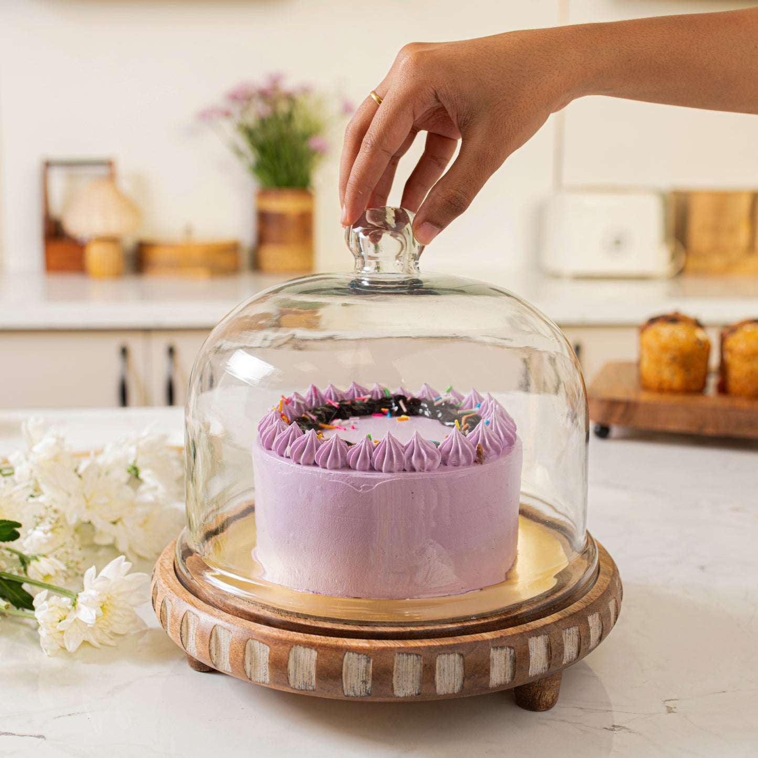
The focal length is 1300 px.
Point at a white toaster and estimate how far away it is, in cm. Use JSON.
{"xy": [607, 235], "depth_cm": 229.1}
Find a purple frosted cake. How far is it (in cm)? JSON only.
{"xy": [386, 492], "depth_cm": 81.2}
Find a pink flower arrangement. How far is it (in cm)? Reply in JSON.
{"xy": [274, 129], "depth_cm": 239.5}
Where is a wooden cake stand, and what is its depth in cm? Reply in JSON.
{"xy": [390, 647], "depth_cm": 75.9}
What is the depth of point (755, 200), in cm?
243.4
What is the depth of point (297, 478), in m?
0.835
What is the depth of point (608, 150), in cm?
250.6
